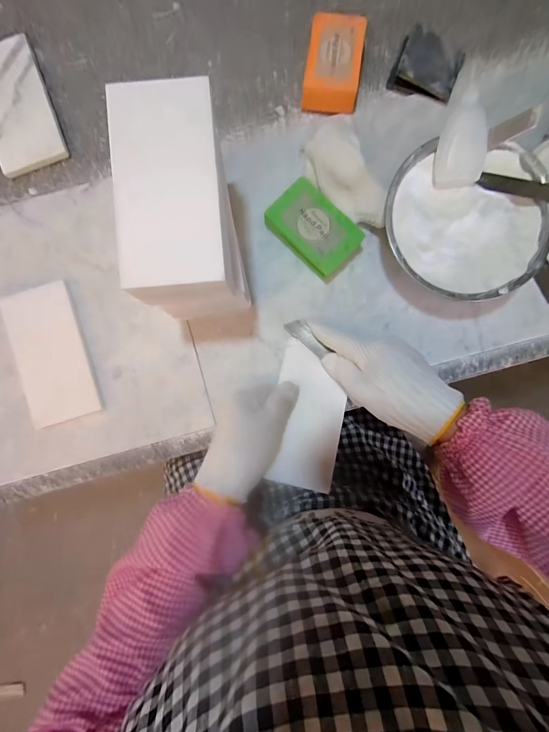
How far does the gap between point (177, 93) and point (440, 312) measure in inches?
12.72

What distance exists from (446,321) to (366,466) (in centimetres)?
19.4

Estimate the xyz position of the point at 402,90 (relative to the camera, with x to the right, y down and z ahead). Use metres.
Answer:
(0.150, -0.324, 0.390)

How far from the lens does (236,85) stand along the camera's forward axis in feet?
1.303

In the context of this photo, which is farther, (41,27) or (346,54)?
(41,27)

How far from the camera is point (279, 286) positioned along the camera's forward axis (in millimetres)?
376

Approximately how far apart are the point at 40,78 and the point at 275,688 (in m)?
0.607

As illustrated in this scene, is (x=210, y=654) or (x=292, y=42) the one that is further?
(x=292, y=42)

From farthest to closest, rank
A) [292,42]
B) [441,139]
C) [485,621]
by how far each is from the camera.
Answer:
[292,42]
[441,139]
[485,621]

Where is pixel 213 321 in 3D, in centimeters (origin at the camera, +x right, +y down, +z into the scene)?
(-6.9, -5.0, 37.5)

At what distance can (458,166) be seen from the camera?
1.082ft

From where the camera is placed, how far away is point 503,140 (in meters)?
0.328

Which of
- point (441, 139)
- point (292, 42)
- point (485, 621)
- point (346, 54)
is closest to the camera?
point (485, 621)

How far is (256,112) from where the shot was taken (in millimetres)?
394

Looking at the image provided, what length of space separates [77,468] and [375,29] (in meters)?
0.632

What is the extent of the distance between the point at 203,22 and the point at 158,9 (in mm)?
56

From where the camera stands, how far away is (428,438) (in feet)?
0.908

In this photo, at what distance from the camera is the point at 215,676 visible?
164 mm

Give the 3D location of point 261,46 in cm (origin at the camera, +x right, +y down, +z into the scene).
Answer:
(-1.6, -38.6, 40.1)

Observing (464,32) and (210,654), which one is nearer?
(210,654)

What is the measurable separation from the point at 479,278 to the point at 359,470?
25.0 cm

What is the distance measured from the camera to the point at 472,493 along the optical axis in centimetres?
25.5

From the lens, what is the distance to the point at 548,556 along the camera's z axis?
25.6cm
